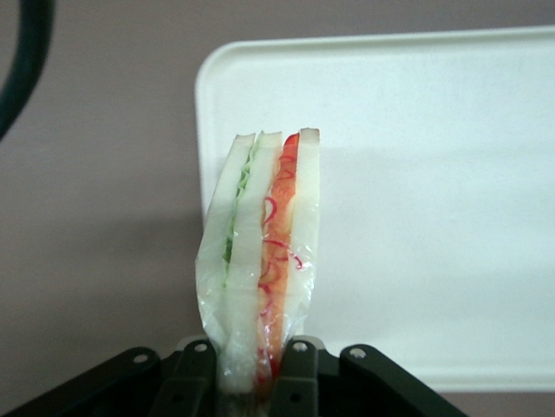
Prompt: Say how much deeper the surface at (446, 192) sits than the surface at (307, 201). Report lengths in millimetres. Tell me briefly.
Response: Around 101 mm, I think.

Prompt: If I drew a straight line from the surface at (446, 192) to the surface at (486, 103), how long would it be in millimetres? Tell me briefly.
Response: About 69 mm, straight-line.

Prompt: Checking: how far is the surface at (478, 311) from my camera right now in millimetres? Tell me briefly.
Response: About 263 mm from the camera.

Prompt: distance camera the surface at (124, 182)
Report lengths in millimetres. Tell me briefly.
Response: Close to 264 mm.

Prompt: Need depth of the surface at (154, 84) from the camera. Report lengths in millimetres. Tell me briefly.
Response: Maybe 252 mm.

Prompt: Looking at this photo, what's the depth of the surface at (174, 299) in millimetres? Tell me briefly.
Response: Looks like 276 mm.

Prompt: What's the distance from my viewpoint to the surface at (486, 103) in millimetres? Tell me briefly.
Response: Estimated at 241 mm.

